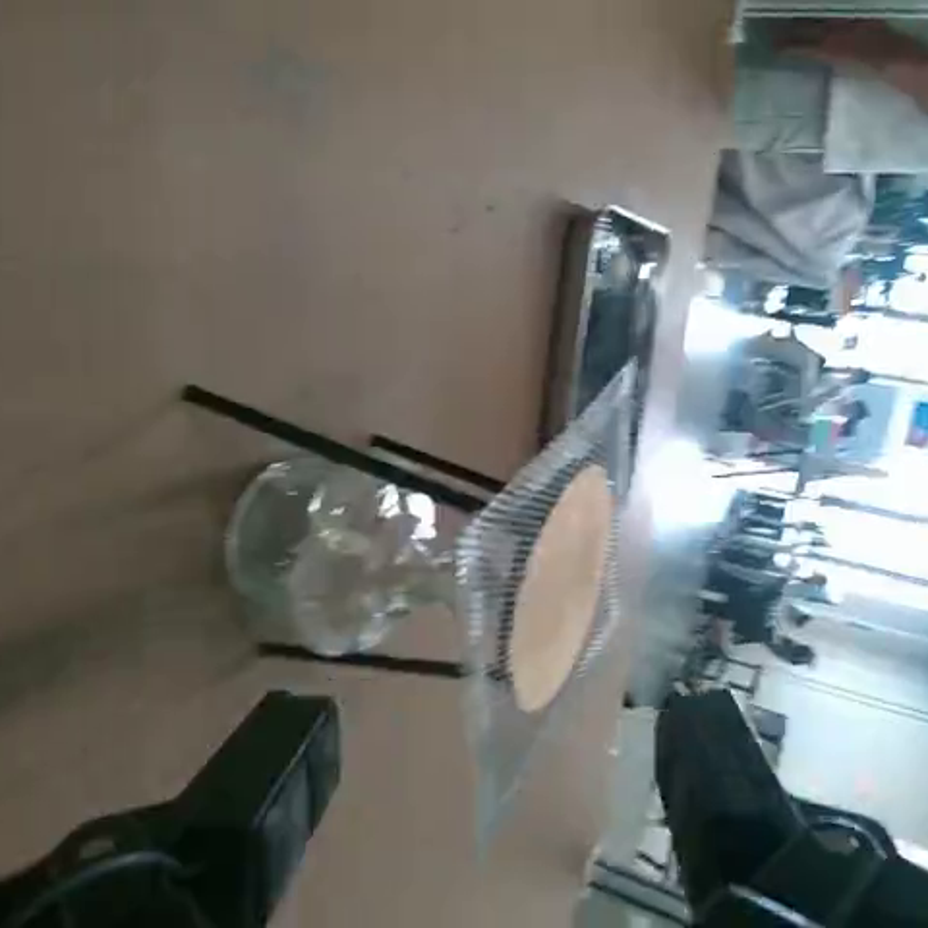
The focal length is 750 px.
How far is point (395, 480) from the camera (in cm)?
22.9
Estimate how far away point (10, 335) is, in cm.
19.0
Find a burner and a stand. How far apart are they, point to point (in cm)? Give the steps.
Burner: pixel (321, 559), depth ≈ 27.2 cm
Stand: pixel (339, 453), depth ≈ 23.4 cm
Gap across the image ≈ 4.1 cm
Depth gap = 27.2 - 23.4 = 3.8 cm
Distance = sqrt(gap across the image^2 + depth gap^2) = sqrt(4.1^2 + 3.8^2) = 5.6 cm
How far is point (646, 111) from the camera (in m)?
0.605
